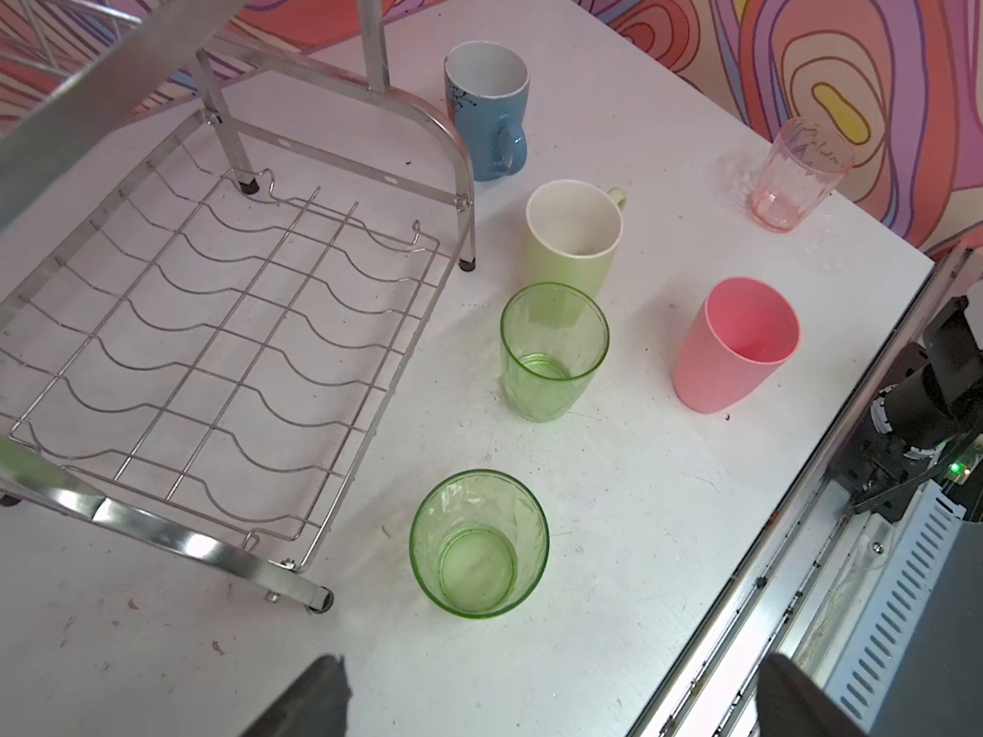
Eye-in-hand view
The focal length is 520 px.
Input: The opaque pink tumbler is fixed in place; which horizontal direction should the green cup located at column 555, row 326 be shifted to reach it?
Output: right
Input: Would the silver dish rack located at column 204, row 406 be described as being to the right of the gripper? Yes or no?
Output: no
